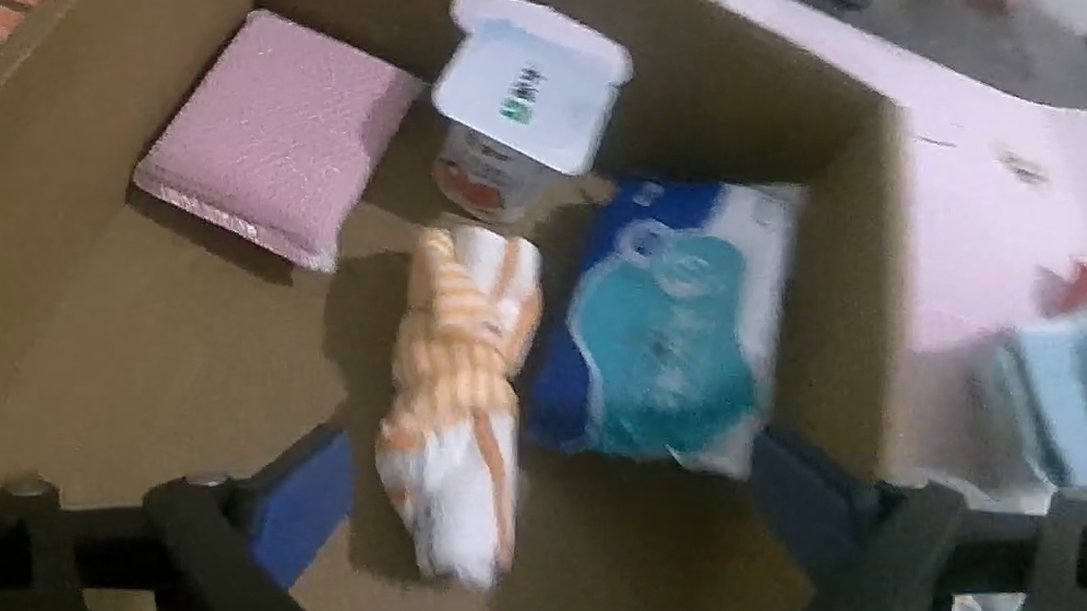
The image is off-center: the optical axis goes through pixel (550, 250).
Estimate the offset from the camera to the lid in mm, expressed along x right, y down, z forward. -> (-9, -54, 311)
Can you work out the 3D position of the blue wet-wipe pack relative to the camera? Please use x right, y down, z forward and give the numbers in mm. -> (42, 27, 289)
